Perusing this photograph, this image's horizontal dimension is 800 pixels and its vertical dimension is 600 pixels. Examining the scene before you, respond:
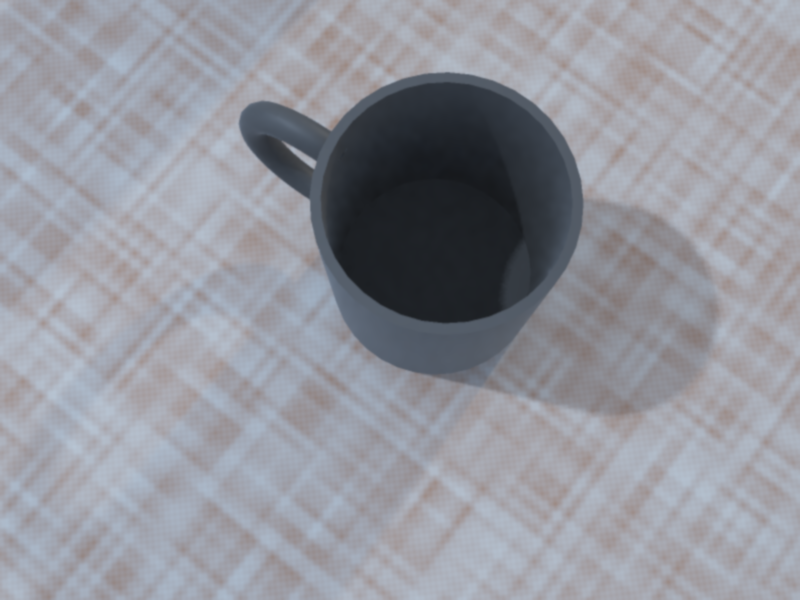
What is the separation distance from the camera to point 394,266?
0.332 m

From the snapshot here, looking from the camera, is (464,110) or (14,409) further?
(14,409)

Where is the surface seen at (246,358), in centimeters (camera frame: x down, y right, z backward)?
(2.1, -5.5, -32.9)

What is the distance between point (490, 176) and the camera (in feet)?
1.046

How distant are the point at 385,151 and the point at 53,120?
137 mm

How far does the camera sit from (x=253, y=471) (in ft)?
1.053

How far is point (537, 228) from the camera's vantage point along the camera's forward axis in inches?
12.11

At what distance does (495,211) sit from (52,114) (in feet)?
0.561

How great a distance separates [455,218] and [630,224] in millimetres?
65

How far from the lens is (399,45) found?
353mm

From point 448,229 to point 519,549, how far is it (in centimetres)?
11.5

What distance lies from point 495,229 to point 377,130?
0.076 meters

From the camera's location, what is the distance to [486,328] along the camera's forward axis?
24.4 cm

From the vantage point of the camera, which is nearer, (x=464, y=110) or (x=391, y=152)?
(x=464, y=110)

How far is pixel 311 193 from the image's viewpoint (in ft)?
0.824

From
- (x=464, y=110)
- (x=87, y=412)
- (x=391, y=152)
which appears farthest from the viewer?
(x=87, y=412)

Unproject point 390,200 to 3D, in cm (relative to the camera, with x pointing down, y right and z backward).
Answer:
(-3.6, -0.3, -33.7)

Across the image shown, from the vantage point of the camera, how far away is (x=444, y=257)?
0.332 metres

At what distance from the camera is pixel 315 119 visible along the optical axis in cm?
34.7

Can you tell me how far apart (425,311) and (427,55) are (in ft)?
0.331

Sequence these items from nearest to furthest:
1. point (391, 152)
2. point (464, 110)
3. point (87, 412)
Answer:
1. point (464, 110)
2. point (391, 152)
3. point (87, 412)

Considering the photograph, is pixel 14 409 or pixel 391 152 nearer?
pixel 391 152

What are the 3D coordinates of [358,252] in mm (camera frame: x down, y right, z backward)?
(-17, -15, -333)
